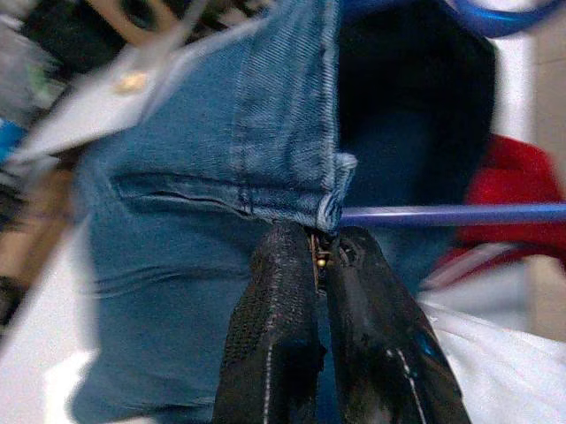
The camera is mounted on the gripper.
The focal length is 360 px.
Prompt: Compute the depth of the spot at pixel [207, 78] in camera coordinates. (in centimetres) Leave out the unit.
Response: 12.5

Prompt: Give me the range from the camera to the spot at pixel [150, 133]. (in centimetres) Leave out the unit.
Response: 12.6

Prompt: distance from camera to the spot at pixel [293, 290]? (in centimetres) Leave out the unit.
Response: 6.7

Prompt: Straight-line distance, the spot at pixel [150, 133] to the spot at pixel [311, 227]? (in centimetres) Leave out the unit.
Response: 7.1

